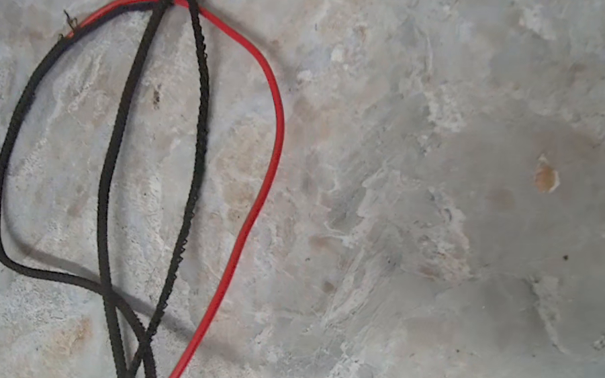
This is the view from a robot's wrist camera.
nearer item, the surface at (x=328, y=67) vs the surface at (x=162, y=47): The surface at (x=328, y=67)
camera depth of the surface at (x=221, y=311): 0.197 m
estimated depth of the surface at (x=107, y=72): 0.250 m
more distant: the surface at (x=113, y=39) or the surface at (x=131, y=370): The surface at (x=113, y=39)
